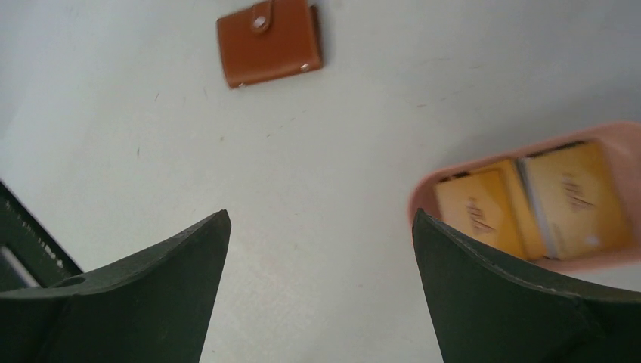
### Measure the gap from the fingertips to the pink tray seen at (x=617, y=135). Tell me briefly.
The distance separating the pink tray seen at (x=617, y=135) from the fingertips is 25.2 centimetres.

